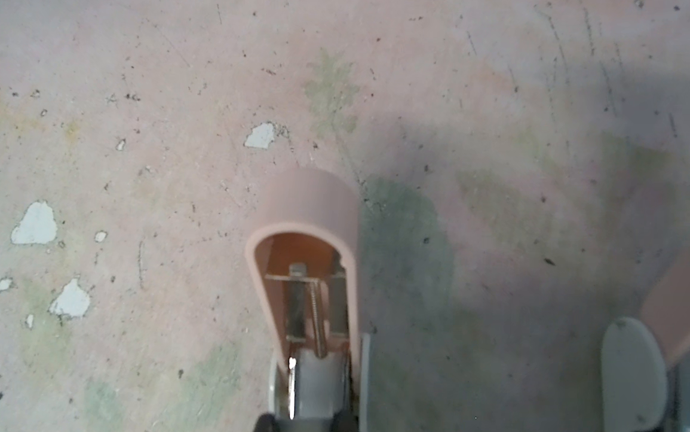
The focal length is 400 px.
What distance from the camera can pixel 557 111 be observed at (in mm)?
146

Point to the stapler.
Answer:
[303,212]

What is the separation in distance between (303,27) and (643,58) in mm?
119

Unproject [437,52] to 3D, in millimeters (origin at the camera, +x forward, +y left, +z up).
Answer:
(154, -33, 57)

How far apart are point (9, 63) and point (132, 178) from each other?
0.295ft

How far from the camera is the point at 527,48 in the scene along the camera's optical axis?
151 mm

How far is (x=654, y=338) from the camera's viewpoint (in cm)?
11.1

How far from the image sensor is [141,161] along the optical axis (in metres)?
0.155

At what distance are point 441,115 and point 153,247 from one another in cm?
11.7

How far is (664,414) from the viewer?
0.357 ft

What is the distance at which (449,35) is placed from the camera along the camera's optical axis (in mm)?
155

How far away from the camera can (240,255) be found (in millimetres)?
145

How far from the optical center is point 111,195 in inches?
6.05

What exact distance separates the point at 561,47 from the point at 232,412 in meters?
0.165

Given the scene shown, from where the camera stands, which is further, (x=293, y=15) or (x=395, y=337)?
(x=293, y=15)

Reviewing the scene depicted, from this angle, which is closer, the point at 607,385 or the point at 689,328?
the point at 689,328

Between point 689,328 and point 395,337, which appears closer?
point 689,328

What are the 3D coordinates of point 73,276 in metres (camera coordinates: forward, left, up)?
(0.149, 0.107, -0.023)
